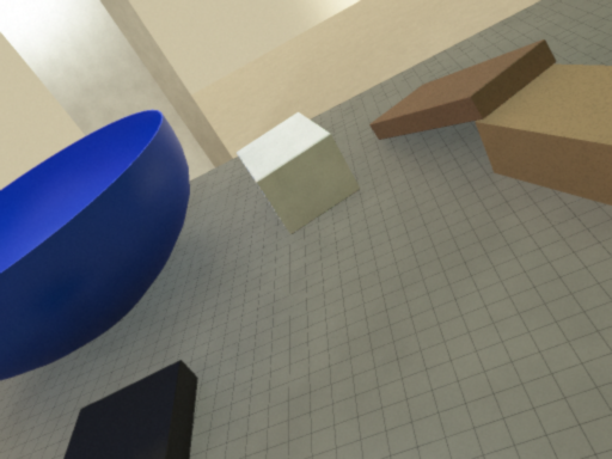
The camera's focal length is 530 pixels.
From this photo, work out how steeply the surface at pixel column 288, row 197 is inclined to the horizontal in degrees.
90°
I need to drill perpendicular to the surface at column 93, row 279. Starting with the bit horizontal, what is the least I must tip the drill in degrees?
18°
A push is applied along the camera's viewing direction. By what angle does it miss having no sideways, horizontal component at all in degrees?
61°
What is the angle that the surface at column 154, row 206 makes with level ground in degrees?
75°
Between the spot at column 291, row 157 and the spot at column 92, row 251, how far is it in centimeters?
13 cm
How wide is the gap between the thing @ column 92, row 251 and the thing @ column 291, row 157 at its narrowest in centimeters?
4 cm
